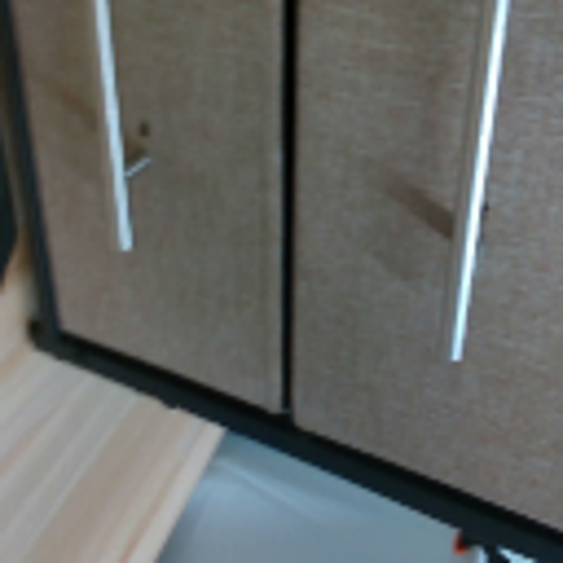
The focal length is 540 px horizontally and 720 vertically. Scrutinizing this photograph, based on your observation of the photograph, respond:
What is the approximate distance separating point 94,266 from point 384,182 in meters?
0.241

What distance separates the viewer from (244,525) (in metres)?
0.908

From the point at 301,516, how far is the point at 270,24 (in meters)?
0.730

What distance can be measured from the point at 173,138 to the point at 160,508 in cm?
44.2

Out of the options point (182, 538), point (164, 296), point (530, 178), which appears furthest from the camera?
point (182, 538)

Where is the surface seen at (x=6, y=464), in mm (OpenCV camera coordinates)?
(-230, 115, 457)

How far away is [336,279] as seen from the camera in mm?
362

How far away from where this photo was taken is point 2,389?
445mm

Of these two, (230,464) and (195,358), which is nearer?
(195,358)

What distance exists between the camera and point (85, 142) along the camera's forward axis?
0.400 m

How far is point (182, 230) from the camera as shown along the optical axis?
0.389 m

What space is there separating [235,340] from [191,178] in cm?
9.8

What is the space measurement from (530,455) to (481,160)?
0.159m

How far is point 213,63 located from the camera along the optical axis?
339mm

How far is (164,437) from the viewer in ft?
2.236

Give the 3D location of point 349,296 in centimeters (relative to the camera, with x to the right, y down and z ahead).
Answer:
(4.5, 0.8, 36.3)

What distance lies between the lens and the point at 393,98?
1.020ft

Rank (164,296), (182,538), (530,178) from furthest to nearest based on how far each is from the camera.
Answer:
1. (182,538)
2. (164,296)
3. (530,178)

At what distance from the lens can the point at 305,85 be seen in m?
0.324

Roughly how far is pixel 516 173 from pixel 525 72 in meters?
0.041

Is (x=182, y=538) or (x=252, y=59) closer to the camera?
(x=252, y=59)

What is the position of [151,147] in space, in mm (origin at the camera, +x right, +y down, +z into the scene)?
(-90, -68, 375)

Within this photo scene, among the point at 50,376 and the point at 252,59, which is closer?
the point at 252,59
